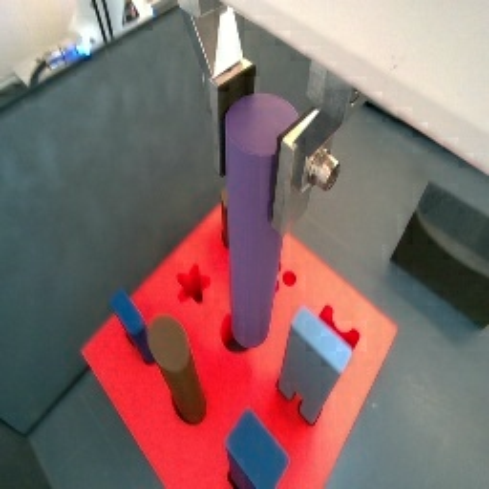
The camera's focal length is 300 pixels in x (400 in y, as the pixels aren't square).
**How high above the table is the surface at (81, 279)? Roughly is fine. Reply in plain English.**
Its height is 2 inches.

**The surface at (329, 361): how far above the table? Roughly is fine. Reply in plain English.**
It's 6 inches up.

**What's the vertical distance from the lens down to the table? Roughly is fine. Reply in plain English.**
The camera is at 13 inches.

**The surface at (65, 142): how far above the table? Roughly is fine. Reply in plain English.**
Its height is 5 inches.

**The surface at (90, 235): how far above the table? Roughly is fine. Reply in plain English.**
Its height is 3 inches.

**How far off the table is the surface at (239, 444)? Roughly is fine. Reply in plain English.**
Its height is 6 inches.

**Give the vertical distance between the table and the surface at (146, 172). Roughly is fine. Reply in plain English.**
Its height is 3 inches.

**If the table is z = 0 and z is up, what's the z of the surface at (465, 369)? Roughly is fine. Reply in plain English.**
Its height is 0 inches.

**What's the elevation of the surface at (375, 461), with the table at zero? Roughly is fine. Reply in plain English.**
Its height is 0 inches.

